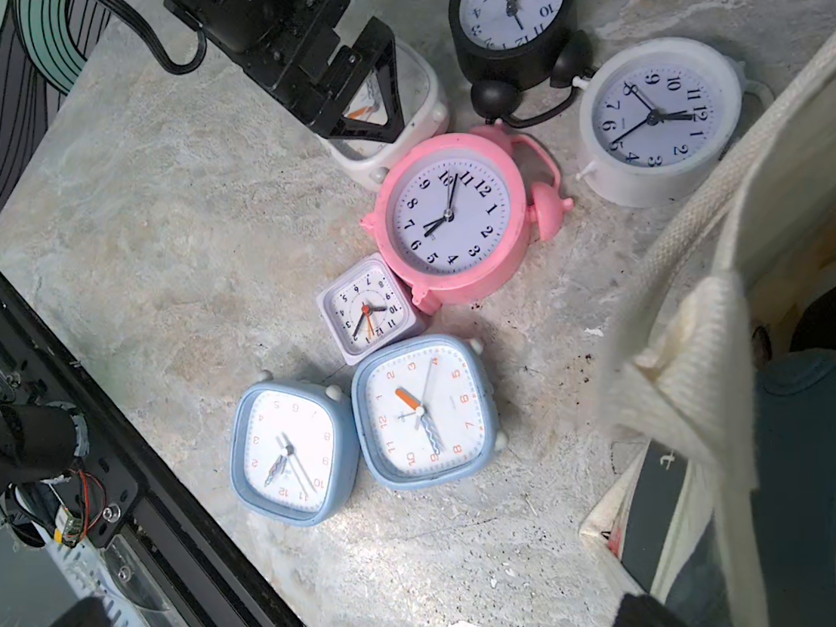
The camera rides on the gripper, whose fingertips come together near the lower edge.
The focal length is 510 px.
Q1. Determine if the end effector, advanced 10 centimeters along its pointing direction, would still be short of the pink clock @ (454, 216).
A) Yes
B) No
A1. A

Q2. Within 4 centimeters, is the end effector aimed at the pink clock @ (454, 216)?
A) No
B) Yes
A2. A

